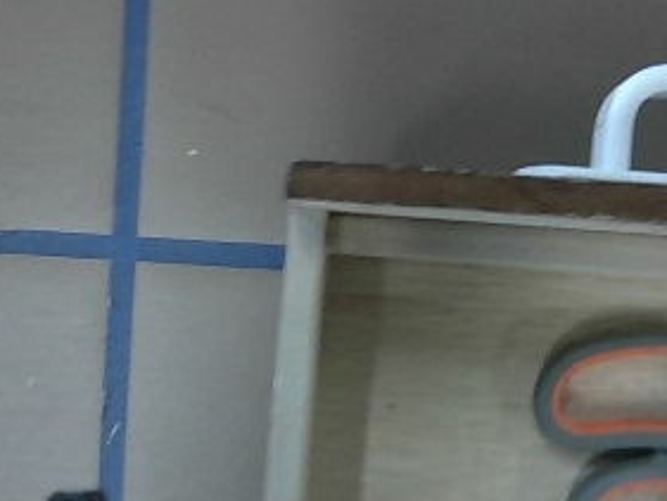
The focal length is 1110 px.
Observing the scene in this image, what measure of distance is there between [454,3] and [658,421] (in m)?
0.176

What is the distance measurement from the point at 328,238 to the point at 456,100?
0.138m

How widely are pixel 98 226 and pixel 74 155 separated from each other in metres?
0.028

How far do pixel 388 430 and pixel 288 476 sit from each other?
53mm

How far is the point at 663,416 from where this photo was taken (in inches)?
12.74

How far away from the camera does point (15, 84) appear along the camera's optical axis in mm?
421

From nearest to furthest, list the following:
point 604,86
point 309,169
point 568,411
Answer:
point 309,169
point 568,411
point 604,86

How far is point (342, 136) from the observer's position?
419 mm

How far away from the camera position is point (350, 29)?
414 mm

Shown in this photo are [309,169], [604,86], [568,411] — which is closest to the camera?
[309,169]

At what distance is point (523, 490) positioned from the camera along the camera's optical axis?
32.4cm

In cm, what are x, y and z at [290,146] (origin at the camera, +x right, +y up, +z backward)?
(-1.6, 4.0, -42.1)

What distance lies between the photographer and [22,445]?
441mm

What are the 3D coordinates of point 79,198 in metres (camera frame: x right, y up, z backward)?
(-0.097, 0.020, -0.427)

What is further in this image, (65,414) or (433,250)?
(65,414)

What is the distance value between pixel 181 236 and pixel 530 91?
14.3 cm

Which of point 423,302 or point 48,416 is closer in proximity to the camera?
point 423,302

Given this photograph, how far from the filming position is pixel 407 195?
0.258 metres

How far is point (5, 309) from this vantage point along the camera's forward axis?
434 mm

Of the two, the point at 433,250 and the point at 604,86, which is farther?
the point at 604,86

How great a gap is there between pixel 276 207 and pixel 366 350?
0.366 feet

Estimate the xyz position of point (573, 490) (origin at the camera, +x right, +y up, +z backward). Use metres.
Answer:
(0.069, -0.069, -0.319)

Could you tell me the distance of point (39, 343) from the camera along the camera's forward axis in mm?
435
